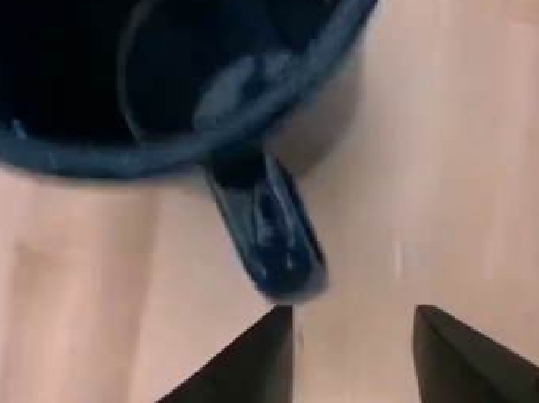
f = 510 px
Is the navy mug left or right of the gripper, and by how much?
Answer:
left 0.076 m
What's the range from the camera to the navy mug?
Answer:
approximately 0.167 m
